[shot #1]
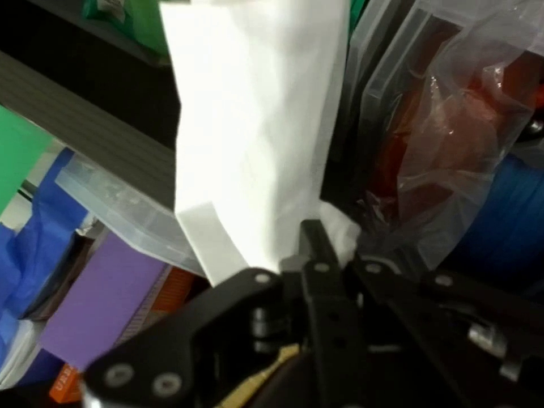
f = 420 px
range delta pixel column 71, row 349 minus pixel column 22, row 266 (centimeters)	-7.2
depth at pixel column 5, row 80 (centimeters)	21.8
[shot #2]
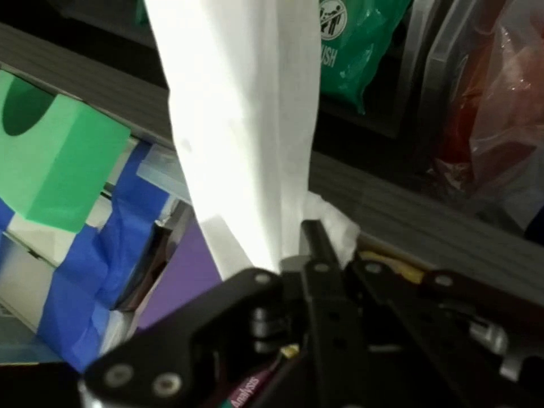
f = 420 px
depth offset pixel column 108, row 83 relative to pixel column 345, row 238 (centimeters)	8.0
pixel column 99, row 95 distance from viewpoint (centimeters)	23.1
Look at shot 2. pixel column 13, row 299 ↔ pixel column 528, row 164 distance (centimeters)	40.8
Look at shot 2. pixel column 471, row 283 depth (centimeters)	12.2
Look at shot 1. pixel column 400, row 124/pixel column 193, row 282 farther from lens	pixel column 193, row 282
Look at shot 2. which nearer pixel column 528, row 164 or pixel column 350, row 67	pixel column 528, row 164
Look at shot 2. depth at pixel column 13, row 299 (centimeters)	35.1
